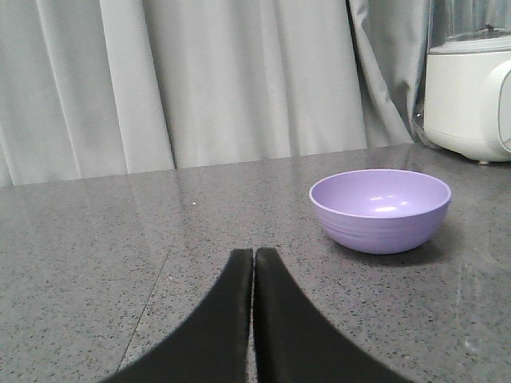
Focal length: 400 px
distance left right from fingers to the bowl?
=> 10.3 centimetres right
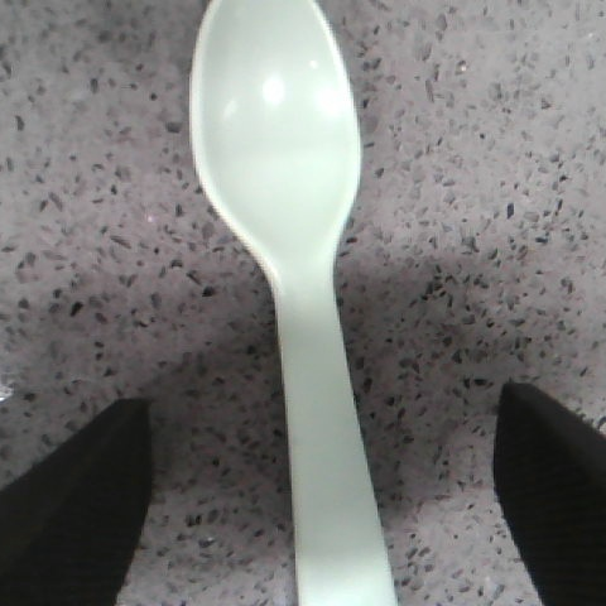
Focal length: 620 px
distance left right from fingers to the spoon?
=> 0.8 centimetres left
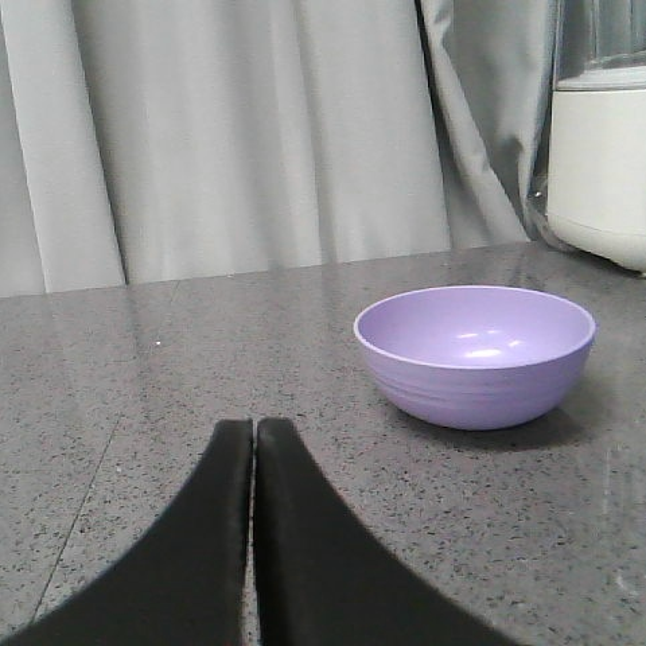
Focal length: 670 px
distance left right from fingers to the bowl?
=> 12.2 centimetres right
